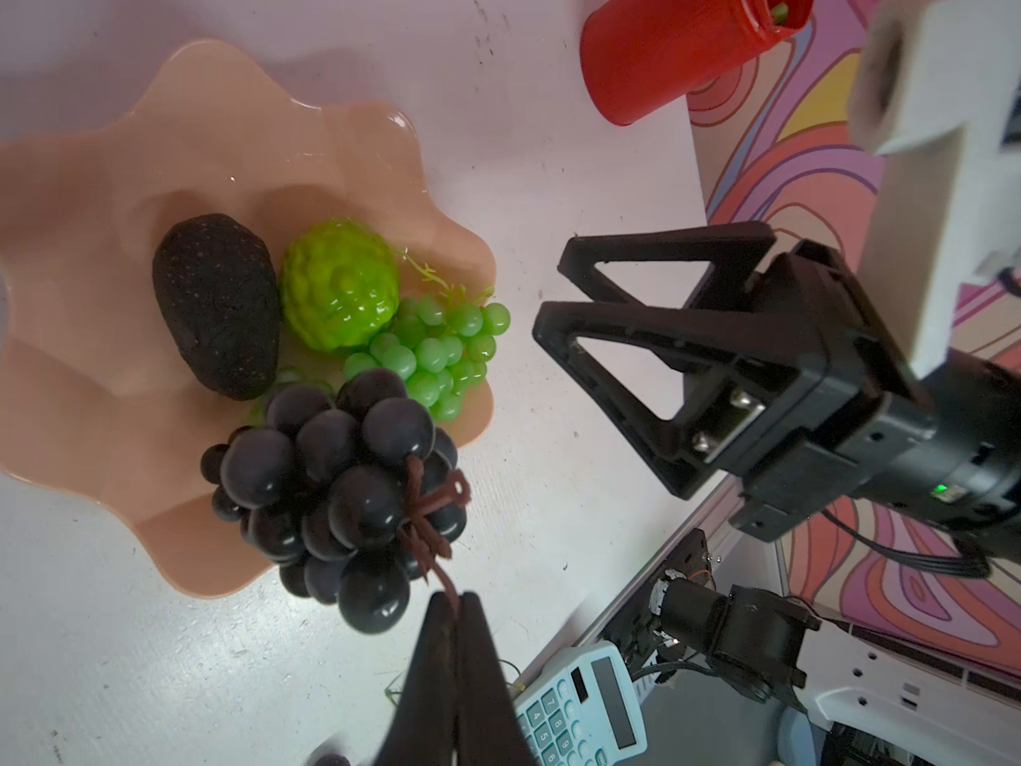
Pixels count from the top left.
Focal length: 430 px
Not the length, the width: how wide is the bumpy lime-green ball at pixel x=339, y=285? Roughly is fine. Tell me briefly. Close to 0.06 m.
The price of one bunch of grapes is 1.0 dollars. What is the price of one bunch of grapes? 1.0 dollars
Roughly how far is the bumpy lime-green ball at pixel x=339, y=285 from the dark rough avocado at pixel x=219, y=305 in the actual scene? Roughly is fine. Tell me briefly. Somewhere around 0.06 m.
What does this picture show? A gripper holds a bunch of dark grapes by the stem over a scalloped dish of fruit-like items on a white table, with another robot gripper nearby.
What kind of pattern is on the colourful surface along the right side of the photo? Multicoloured swirls and curves
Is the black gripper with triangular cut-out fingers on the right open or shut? Open
